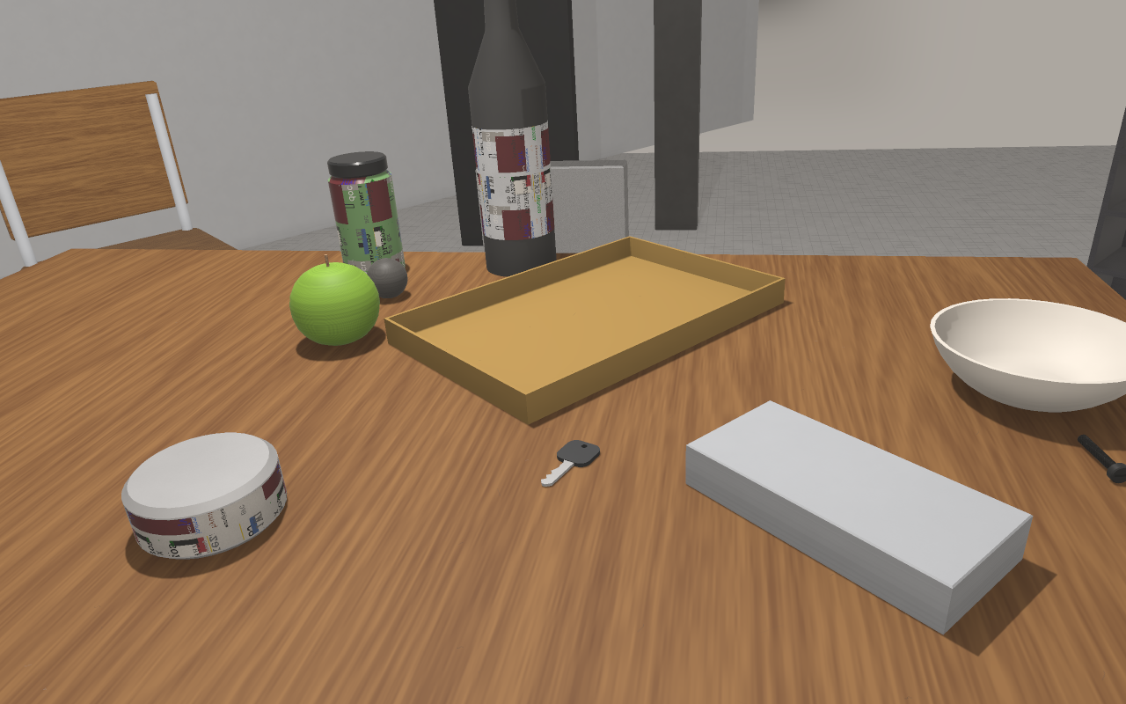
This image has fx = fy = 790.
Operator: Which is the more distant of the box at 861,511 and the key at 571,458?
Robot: key
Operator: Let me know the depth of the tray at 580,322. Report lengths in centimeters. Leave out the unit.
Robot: 69.6
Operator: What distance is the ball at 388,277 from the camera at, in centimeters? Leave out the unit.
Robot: 76.0
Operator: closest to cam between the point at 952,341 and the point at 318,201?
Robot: point at 952,341
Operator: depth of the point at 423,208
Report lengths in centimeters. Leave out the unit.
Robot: 402.7
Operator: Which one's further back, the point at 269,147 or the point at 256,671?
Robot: point at 269,147
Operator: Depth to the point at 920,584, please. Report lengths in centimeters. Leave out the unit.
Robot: 36.0
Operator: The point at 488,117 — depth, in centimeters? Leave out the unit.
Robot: 75.3
